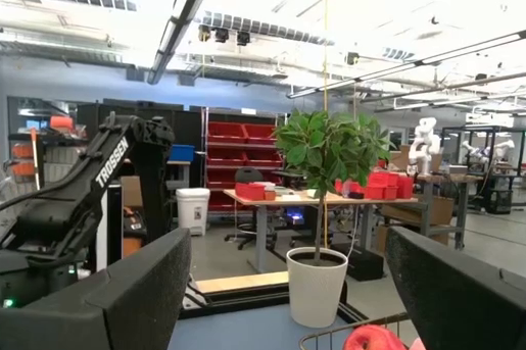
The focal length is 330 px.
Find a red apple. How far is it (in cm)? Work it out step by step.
Position in the image: (373, 348)
Opposite edges: (344, 344), (402, 344)
Size in the image = 402 - 344 = 58 px
Real size ≈ 6.9 cm
Depth = focal length * real size / size in the image = 330 * 6.9 / 58 = 39.3 cm
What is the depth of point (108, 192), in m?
2.212
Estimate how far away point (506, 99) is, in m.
5.263
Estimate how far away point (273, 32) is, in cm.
408.4
